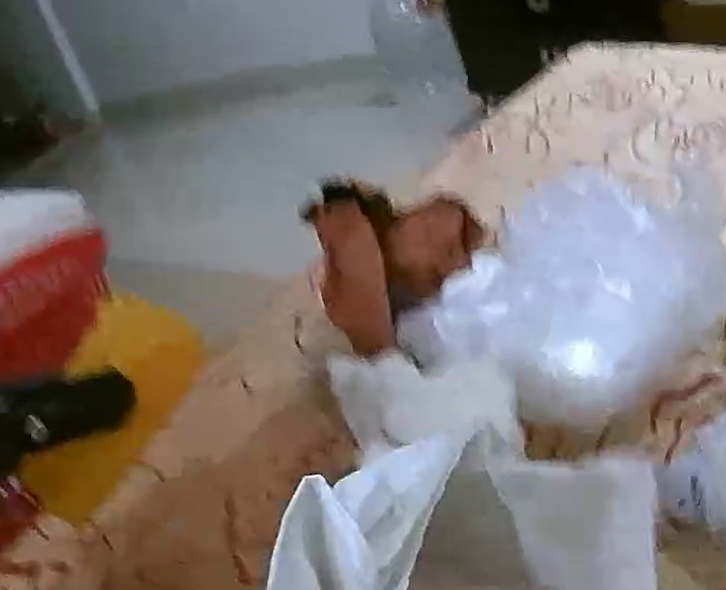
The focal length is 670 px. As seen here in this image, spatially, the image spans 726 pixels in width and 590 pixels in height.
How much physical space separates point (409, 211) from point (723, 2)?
1219 millimetres

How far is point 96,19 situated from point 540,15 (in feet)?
8.736

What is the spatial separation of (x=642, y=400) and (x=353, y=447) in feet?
0.360

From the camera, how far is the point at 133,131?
3051 mm

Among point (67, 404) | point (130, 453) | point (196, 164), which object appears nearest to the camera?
point (67, 404)

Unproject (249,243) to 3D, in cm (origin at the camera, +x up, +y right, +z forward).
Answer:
(11.6, -24.9, 145.5)

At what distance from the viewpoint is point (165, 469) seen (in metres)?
0.270

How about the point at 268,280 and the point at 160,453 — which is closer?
the point at 160,453

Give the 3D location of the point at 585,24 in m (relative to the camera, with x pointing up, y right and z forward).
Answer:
(0.595, 0.473, 1.300)

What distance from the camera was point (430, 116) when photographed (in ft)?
5.857

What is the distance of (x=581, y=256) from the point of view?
20.6cm

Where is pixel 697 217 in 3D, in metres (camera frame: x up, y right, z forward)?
(0.029, 0.111, 0.202)

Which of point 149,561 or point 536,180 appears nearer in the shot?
point 149,561

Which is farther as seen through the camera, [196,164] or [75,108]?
[75,108]

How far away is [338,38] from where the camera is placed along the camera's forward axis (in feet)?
7.675

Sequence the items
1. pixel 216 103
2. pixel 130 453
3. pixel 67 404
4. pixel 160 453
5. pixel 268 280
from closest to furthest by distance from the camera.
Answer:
1. pixel 67 404
2. pixel 130 453
3. pixel 160 453
4. pixel 268 280
5. pixel 216 103

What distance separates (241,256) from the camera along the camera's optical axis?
1.411 m

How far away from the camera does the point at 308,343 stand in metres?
0.316

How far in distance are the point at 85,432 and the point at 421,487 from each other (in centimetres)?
11.5

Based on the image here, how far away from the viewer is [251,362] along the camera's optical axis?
318mm

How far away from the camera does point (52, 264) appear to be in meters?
0.405

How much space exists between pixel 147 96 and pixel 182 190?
1646 mm

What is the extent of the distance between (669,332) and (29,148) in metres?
4.437
